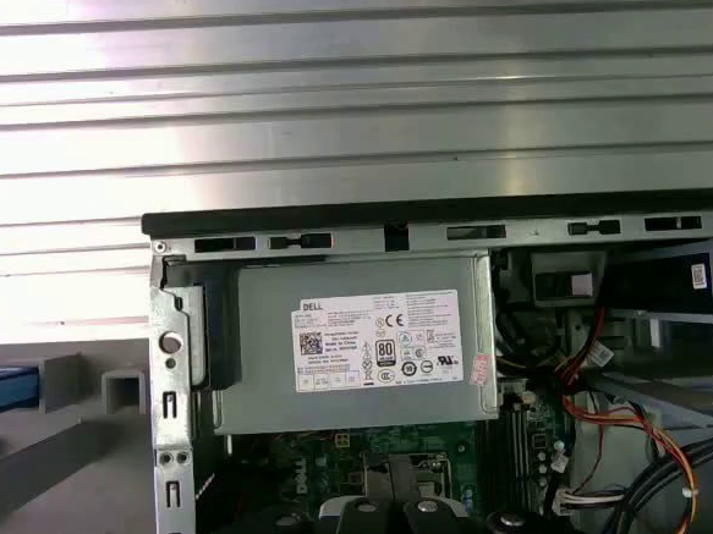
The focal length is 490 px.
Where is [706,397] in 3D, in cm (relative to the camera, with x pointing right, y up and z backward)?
(18.9, -7.1, -25.4)

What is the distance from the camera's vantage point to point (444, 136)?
0.391 metres

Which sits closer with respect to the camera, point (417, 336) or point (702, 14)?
point (417, 336)

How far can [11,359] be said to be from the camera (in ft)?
1.209

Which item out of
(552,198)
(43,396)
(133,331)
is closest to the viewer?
(552,198)

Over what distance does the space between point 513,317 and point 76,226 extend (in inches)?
13.74

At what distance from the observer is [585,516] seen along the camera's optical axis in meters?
0.332

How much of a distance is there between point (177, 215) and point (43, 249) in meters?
0.240

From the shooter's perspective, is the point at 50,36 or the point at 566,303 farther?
the point at 50,36

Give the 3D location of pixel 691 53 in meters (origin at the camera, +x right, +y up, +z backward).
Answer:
(0.277, 0.177, -0.399)

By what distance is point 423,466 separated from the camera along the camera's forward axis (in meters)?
0.351

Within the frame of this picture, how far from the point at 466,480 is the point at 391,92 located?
1.008 feet

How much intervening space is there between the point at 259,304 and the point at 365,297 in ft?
0.159

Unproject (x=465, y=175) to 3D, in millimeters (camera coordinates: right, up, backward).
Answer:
(87, 73, -390)

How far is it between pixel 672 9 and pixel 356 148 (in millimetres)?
287

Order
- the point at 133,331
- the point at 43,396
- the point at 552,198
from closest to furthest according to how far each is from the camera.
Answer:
the point at 552,198 < the point at 43,396 < the point at 133,331

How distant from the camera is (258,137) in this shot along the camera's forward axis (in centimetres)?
38.9

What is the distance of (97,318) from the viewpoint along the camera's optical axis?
1.237 feet

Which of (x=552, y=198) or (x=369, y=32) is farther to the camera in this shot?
(x=369, y=32)

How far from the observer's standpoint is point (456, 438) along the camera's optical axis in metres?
0.356

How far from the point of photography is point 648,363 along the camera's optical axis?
0.364m

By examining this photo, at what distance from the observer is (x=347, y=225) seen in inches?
8.43

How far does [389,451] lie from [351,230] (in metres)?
0.209
